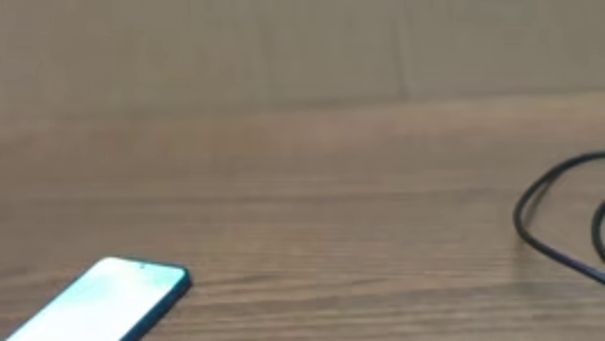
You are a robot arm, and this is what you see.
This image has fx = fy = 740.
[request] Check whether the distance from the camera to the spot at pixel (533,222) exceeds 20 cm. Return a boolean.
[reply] True
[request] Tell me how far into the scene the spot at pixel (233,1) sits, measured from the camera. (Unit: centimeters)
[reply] 66.6 cm from the camera.
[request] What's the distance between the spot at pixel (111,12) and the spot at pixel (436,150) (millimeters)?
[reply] 357 mm or so.
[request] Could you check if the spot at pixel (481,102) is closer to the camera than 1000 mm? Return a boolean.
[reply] True
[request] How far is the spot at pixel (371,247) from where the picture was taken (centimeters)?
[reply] Roughly 45.7 cm.
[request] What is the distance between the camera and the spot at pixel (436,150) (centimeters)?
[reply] Around 55.1 cm.
